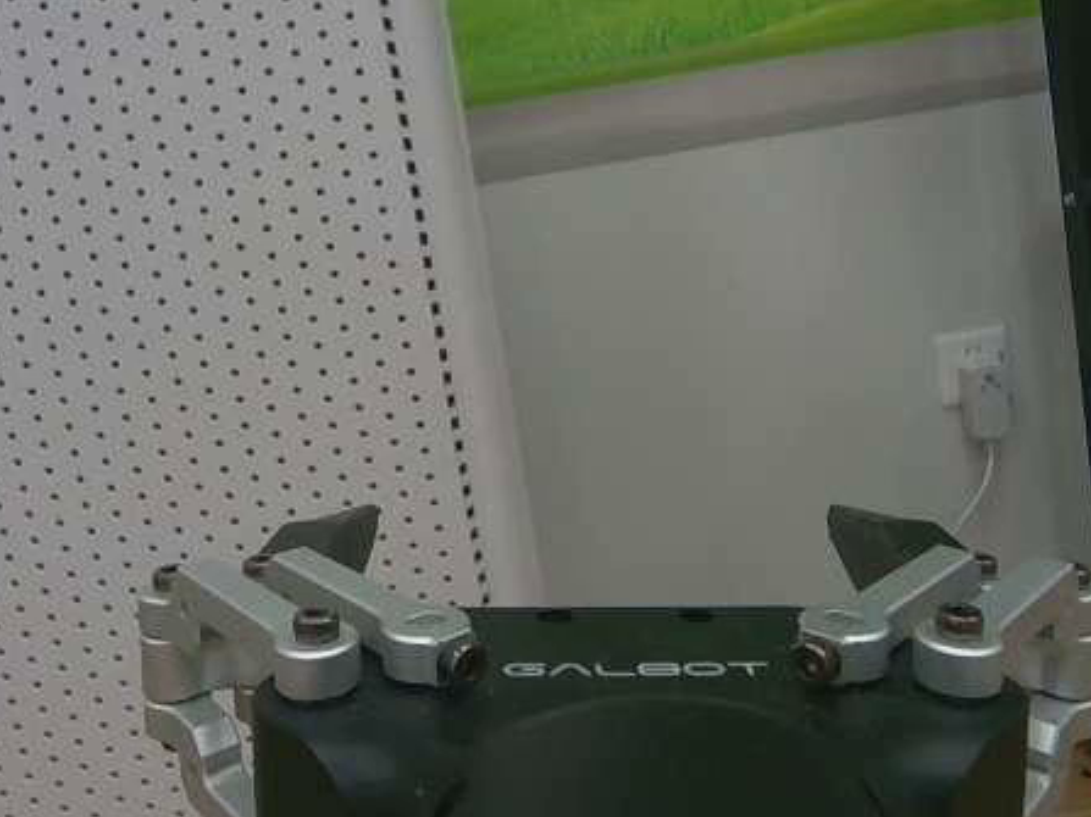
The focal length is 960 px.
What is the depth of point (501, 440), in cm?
59.5
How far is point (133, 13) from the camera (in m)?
0.548
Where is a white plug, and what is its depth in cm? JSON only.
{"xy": [982, 386], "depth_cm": 108.4}
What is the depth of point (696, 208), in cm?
109.3
